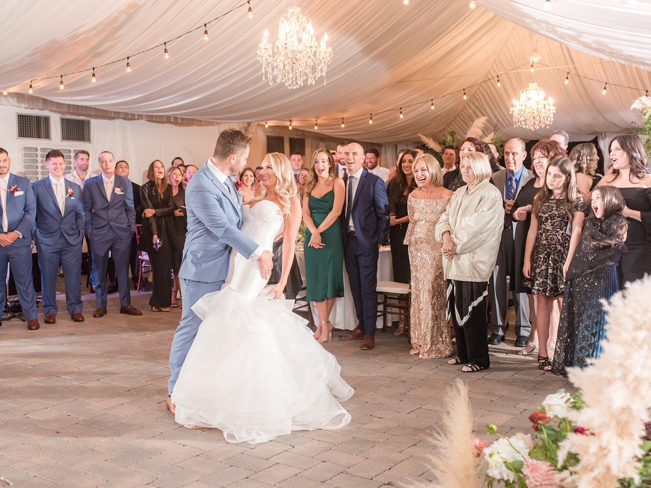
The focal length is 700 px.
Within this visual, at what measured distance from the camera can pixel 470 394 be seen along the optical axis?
4.51 m

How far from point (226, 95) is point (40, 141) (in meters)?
2.95

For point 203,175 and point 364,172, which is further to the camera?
point 364,172

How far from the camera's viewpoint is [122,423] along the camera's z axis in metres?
3.92

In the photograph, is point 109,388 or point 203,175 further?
point 109,388

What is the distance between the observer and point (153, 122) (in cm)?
1186

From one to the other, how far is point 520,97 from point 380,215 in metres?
7.73

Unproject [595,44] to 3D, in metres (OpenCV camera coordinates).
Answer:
(1.94, -1.43, 5.03)

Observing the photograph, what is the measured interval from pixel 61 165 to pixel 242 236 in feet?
13.3

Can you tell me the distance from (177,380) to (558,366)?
103 inches

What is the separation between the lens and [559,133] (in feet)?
21.1

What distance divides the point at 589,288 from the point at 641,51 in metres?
1.66

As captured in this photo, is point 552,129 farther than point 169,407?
Yes

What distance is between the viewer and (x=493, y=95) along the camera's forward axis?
578 inches

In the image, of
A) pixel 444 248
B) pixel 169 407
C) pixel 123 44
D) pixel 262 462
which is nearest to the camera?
pixel 262 462

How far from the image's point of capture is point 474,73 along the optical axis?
13264 millimetres

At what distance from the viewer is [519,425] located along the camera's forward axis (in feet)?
12.7

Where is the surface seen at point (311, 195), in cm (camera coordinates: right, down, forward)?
(-12, -43, 614)

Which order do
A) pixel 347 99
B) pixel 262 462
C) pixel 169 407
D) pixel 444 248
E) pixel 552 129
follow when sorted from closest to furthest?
pixel 262 462, pixel 169 407, pixel 444 248, pixel 347 99, pixel 552 129

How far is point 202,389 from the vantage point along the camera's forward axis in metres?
3.74

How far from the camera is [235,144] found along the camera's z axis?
13.0ft

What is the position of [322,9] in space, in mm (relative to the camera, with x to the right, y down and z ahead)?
(-33, -2650, 7856)

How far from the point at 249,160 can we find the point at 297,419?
34.7 ft
